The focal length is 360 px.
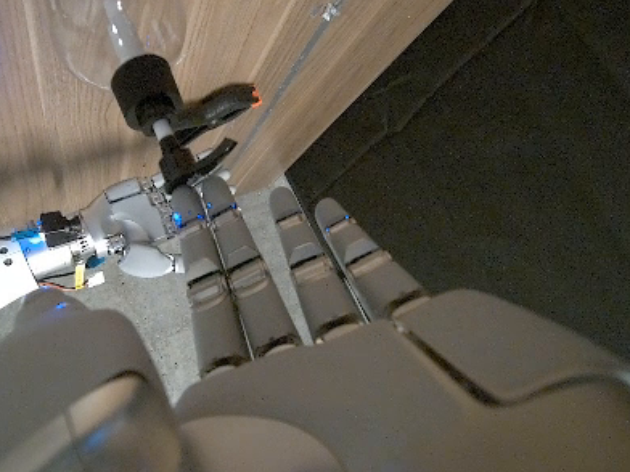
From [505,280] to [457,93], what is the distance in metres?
0.313

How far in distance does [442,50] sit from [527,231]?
31.3cm

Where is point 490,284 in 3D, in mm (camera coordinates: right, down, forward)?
(312, 87, 757)

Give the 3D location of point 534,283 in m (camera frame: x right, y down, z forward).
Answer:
(0.352, 0.076, 0.700)

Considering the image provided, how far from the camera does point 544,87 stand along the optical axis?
0.610m

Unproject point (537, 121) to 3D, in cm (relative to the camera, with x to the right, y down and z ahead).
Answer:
(31.2, -15.2, 62.7)

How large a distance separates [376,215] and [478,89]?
0.316 meters

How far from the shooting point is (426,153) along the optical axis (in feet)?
2.517

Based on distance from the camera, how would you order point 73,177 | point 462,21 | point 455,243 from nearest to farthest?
point 73,177 → point 462,21 → point 455,243

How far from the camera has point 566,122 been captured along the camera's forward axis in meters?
0.603

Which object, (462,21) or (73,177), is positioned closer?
(73,177)

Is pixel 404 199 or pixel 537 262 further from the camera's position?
pixel 404 199

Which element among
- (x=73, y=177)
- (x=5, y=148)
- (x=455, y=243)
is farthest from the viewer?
(x=455, y=243)

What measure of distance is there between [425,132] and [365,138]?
0.142 metres

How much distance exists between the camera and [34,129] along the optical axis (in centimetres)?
36.4

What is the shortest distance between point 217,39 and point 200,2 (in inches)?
2.38

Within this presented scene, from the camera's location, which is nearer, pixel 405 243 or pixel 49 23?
pixel 49 23

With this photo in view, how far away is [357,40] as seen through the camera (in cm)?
60.6

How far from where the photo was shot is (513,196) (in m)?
0.681

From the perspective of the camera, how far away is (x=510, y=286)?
73.1 centimetres

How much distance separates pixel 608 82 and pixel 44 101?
2.252ft

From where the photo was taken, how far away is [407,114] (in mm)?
773

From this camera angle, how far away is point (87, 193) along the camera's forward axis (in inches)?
22.15
